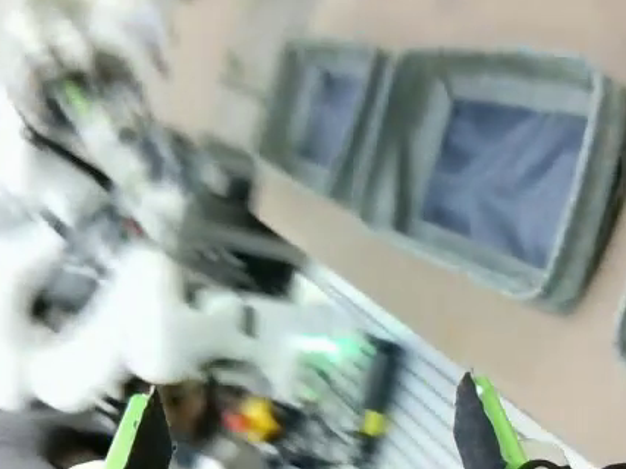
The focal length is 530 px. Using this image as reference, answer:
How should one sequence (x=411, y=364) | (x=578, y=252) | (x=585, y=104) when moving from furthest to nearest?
(x=411, y=364), (x=585, y=104), (x=578, y=252)

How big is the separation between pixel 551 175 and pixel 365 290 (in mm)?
320

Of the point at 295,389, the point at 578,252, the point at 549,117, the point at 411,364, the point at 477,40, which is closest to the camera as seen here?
the point at 578,252

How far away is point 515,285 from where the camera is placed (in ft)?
1.487

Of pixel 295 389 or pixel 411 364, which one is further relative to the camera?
pixel 295 389

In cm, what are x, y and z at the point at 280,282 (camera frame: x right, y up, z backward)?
(-14.3, -21.2, -238.7)

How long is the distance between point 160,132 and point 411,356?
1.750 metres

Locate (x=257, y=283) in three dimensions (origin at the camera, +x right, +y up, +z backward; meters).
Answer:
(-0.255, -0.225, -2.453)

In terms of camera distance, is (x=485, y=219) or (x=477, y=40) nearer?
(x=485, y=219)

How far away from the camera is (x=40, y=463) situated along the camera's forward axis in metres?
3.261

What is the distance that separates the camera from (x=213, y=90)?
1.820 m

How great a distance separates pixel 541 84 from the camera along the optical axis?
1.688ft

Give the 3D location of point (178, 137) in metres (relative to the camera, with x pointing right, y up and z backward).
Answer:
(-0.529, 0.389, -2.054)

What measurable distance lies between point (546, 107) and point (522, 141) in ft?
0.150

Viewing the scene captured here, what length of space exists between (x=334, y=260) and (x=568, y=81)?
44.9 cm

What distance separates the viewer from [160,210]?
6.308ft

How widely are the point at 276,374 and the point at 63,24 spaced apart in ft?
17.280

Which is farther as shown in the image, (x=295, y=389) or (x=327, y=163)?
(x=295, y=389)

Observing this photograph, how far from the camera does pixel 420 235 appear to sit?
0.644m

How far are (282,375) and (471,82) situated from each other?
0.625 m

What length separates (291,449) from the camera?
40.61 inches

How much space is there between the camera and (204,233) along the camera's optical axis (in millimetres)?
2052

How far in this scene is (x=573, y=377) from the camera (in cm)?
44.6
